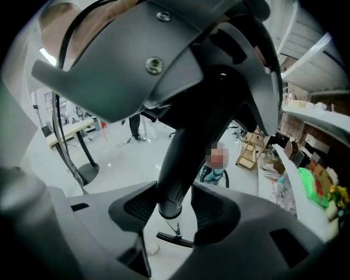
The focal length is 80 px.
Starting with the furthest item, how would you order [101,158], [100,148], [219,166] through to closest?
[100,148] > [101,158] > [219,166]

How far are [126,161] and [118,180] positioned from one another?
0.392 meters

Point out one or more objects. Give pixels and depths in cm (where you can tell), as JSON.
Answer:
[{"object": "vacuum hose", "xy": [188, 153]}, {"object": "pale floor", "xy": [109, 163], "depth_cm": 117.1}]

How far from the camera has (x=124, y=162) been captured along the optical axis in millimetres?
1229

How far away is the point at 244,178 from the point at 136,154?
1785 mm

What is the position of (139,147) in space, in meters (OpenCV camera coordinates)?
(-0.729, 0.108, 1.633)

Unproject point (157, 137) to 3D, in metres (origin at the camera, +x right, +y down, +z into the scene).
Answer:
(-0.415, -0.115, 2.035)

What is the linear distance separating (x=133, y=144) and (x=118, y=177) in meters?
0.896

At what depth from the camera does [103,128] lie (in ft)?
9.404

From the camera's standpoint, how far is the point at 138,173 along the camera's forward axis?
41.40 inches

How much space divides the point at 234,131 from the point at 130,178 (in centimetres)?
294.8

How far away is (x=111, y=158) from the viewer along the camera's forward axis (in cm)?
129.2

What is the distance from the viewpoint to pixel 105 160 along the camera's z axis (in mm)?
1233

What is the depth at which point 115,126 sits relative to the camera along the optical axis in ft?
9.761

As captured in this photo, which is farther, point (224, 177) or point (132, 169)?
point (132, 169)

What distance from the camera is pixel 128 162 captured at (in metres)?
1.235

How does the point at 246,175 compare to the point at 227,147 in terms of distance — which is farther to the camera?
the point at 227,147

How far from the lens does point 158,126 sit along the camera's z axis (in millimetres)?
2734
